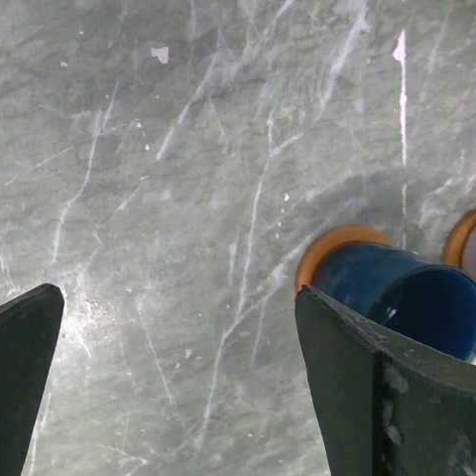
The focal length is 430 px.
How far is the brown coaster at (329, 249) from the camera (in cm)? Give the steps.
Actual size ≈ 7.2 cm
Edges: (296, 270), (376, 229)
Size in the image = √((376 − 296)² + (270 − 229)²) = 90 px
Depth = focal length × actual size ÷ size in the image = 430 × 7.2 ÷ 90 = 34.4 cm
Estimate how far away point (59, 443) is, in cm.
34.1
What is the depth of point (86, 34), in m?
0.273
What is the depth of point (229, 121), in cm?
30.3
